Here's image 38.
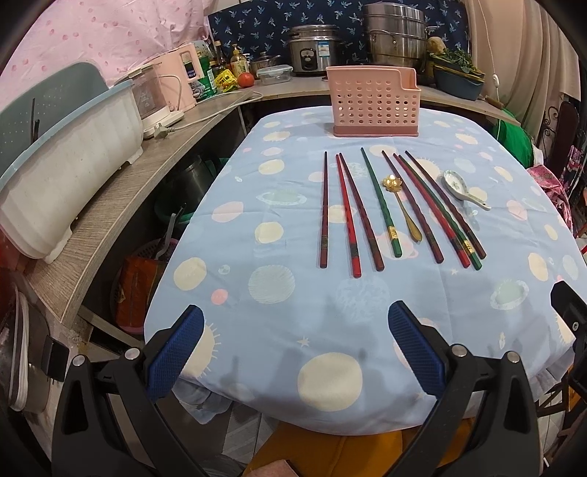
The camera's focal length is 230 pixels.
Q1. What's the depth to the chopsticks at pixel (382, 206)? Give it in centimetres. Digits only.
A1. 27.5

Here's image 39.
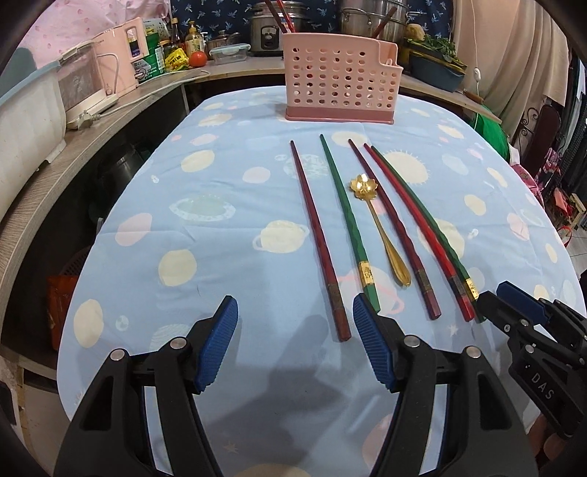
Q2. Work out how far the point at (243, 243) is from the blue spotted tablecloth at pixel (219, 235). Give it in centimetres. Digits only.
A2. 2.4

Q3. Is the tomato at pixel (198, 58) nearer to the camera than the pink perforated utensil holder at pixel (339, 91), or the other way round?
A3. pink perforated utensil holder

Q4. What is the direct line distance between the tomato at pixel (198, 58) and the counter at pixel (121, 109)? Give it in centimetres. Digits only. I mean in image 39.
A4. 56.1

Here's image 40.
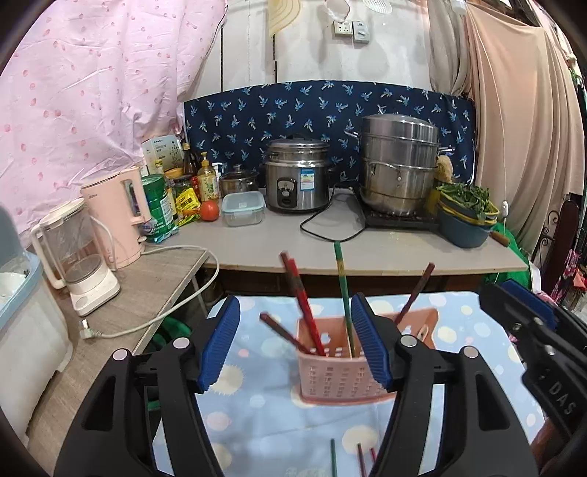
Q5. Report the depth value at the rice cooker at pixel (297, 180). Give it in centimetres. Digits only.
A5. 74.8

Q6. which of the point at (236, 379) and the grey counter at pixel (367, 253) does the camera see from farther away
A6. grey counter at pixel (367, 253)

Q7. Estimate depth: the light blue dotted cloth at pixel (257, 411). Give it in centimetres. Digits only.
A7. 26.8

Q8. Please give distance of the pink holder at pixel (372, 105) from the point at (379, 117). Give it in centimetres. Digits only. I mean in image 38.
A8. 3.0

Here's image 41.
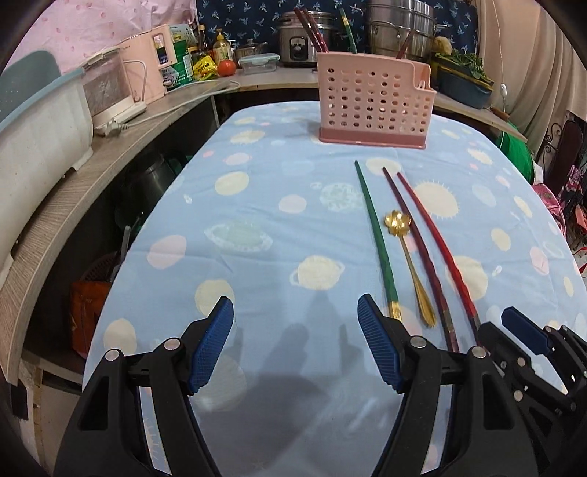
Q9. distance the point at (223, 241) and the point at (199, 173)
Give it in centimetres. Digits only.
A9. 14.8

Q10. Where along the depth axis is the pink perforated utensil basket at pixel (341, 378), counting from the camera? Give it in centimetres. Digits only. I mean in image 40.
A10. 23.3

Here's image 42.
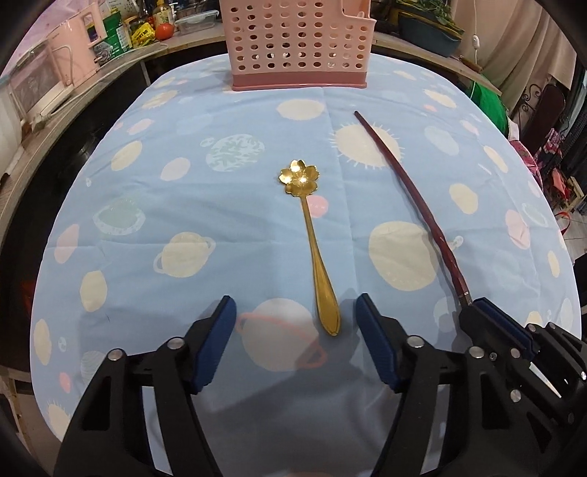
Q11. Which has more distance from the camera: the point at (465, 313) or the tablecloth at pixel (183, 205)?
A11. tablecloth at pixel (183, 205)

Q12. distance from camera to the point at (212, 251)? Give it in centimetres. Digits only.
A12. 13.9

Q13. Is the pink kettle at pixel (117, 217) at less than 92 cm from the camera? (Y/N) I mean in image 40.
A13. Y.

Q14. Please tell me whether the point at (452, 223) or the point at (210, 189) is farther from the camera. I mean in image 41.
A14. point at (210, 189)

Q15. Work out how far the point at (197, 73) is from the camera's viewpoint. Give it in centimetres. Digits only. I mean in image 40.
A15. 89.8

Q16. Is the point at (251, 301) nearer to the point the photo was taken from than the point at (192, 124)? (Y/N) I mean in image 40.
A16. Y.

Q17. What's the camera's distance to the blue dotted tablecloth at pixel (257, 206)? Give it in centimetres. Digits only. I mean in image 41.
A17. 24.5

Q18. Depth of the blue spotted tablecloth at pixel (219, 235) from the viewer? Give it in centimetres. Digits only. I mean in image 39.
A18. 18.5

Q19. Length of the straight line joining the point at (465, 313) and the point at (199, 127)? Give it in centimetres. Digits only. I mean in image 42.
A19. 28.5

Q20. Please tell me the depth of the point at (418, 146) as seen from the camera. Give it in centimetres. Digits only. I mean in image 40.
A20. 56.5

